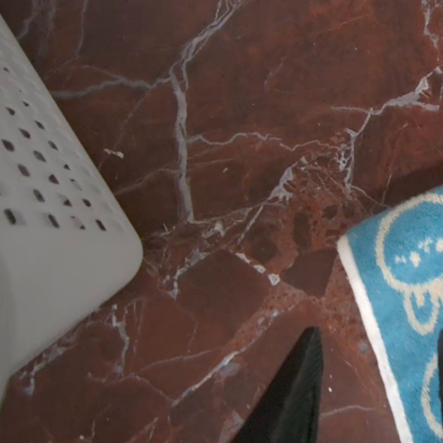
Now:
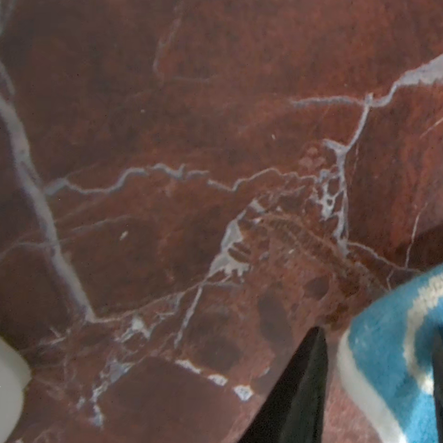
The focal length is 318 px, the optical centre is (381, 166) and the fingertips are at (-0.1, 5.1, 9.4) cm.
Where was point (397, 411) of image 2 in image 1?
[372, 294]
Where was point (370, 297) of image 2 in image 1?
[359, 219]
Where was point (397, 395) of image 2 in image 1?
[372, 283]
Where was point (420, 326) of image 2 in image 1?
[387, 232]
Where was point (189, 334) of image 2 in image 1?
[248, 235]
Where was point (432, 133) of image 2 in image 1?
[401, 131]
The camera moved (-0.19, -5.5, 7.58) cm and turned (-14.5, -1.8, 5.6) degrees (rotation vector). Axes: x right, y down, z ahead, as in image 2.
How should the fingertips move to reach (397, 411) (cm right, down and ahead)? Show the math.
Match in image 1: (372, 294)
Lens distortion: small
Without the rotation = (372, 294) rotated by (14.5, 1.8, -5.6) degrees = (390, 207)
Shift in y = 207 - 411 = -204 px
Pixels from centre = 207 - 166 = 41 px
Depth = (focal length · move down - pixels from centre · move ahead) / shift = (318 · (-5.5) - 41 · 7.58) / (-204) = (-1749 - 310.78) / (-204) = -2059.78 / (-204) = 10.1 cm
Right of the camera ≈ 0.5 cm
Down from the camera ≈ 7.3 cm
Offset = (right, down, depth) - fingertips = (0.5, 7.3, 10.1) - (-0.1, 5.1, 9.4) = (0.6, 2.2, 0.7) cm
Between the fingers? no
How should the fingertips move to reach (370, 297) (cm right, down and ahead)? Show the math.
Match in image 1: (359, 219)
Lens distortion: small
Without the rotation = (359, 219) rotated by (14.5, 1.8, -5.6) degrees = (371, 139)
Shift in y = 139 - 297 = -158 px
Pixels from centre = 139 - 166 = -27 px
Depth = (focal length · move down - pixels from centre · move ahead) / shift = (318 · (-5.5) - (-27) · 7.58) / (-158) = (-1749 - (-204.66)) / (-158) = -1544.34 / (-158) = 9.8 cm
Right of the camera ≈ -0.3 cm
Down from the camera ≈ 3.8 cm
Offset = (right, down, depth) - fingertips = (-0.3, 3.8, 9.8) - (-0.1, 5.1, 9.4) = (-0.2, -1.3, 0.4) cm
Between the fingers? maybe
